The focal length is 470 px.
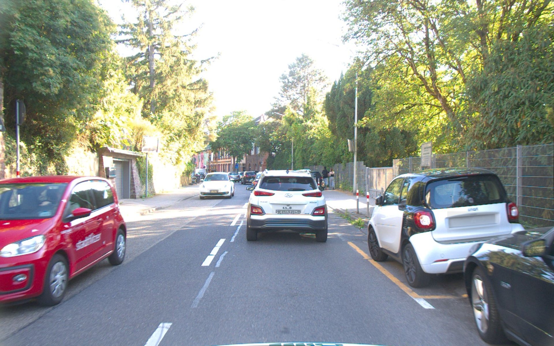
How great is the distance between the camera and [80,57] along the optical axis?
12423 mm

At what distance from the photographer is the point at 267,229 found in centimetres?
964

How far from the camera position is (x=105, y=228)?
23.2 ft

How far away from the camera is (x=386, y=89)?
1912 centimetres

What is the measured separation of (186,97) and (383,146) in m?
16.6

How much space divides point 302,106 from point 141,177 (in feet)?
103

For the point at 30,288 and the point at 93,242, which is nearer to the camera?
the point at 30,288

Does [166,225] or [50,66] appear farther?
[166,225]

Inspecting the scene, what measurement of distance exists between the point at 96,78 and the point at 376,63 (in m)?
10.4

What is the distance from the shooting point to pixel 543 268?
3389 millimetres

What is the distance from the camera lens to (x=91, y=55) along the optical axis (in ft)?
41.3

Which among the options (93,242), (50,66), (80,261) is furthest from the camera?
(50,66)

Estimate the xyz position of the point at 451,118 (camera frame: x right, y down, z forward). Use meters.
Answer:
(5.98, -1.75, 16.38)

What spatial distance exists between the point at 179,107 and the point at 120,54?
73.1ft

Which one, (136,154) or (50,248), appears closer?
(50,248)

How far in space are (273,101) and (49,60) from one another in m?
54.8

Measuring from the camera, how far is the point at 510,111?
10.7 meters

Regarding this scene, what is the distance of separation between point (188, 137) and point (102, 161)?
17.4 meters

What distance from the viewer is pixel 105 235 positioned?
702 cm

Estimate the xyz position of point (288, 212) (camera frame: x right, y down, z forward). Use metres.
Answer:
(0.14, 0.83, 9.66)

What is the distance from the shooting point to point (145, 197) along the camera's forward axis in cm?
2647

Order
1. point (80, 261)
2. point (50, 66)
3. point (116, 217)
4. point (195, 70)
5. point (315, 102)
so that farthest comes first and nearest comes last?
point (315, 102) > point (195, 70) > point (50, 66) > point (116, 217) > point (80, 261)

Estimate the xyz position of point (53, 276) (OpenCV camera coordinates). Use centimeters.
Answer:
(-265, 118, 541)
